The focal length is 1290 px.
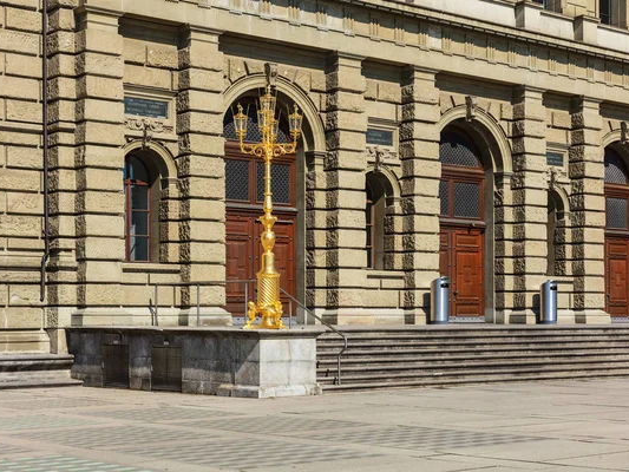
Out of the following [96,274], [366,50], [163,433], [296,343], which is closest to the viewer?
[163,433]

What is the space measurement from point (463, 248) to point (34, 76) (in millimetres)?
14471

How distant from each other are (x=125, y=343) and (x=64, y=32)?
724 centimetres

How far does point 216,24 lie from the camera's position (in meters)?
30.6

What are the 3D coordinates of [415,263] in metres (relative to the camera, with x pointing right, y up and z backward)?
(2.74, -0.75, -34.65)

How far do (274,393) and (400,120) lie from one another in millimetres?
13424

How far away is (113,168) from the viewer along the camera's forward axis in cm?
2886

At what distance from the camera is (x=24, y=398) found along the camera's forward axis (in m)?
24.3

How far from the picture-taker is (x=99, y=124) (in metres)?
28.6

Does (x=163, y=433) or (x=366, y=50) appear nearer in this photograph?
(x=163, y=433)

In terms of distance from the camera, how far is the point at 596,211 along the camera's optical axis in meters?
39.8

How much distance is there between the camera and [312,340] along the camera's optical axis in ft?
79.5

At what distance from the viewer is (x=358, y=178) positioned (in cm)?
3362

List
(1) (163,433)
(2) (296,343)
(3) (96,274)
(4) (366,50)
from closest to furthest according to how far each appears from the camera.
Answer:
(1) (163,433)
(2) (296,343)
(3) (96,274)
(4) (366,50)

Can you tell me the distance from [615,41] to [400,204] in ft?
34.9

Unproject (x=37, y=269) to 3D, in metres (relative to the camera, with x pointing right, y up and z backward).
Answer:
(-6.09, -0.74, -28.24)

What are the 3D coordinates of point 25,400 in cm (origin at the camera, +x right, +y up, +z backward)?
(-533, -303, -2370)

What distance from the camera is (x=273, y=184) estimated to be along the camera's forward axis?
33.3 metres

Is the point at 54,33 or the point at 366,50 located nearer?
the point at 54,33

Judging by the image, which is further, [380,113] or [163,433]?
[380,113]

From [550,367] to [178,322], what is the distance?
887cm

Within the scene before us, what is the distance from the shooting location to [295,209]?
33.7 m

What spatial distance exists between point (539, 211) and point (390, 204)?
535 centimetres
